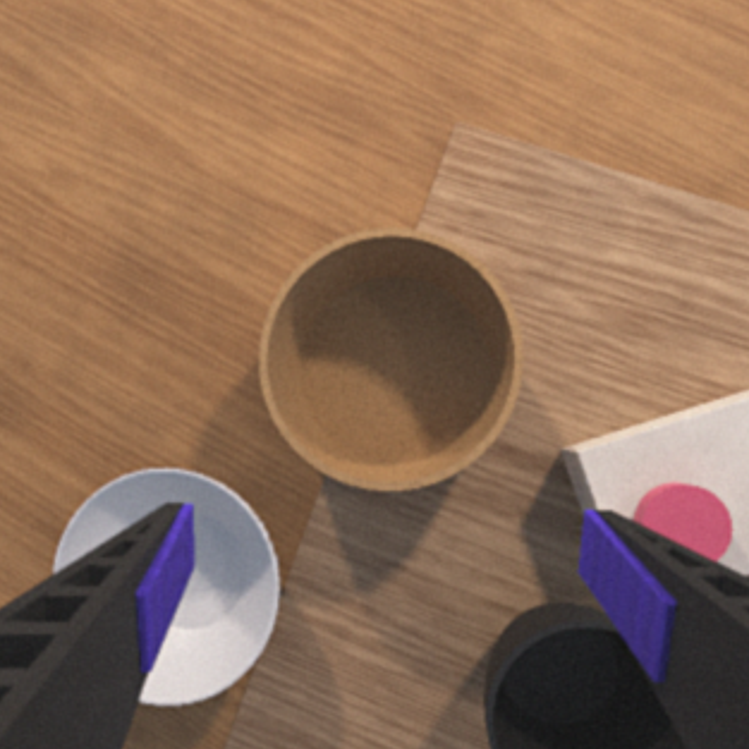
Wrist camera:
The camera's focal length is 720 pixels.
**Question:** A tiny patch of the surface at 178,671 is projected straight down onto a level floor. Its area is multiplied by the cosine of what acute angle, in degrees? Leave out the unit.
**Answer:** 56

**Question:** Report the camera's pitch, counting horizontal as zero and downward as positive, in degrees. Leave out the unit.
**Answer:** 84

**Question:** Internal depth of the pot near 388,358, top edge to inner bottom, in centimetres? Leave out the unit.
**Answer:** 5.6

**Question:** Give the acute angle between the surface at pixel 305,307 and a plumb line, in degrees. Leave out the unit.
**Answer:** 7

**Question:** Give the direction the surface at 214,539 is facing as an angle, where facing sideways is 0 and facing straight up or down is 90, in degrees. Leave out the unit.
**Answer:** 89

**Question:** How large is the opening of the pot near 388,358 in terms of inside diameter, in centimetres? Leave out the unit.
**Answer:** 10.7

